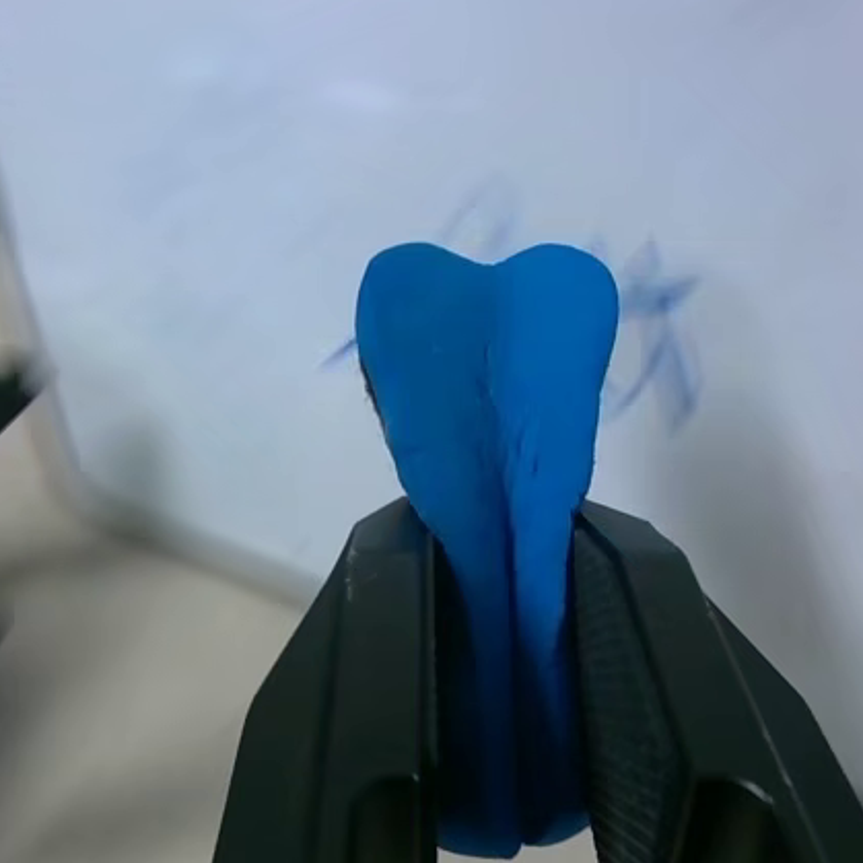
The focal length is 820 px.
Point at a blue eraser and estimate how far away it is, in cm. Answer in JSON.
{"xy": [489, 458], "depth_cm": 8.5}
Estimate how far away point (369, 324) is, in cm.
9.4
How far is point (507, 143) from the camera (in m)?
0.14
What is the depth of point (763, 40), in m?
0.11
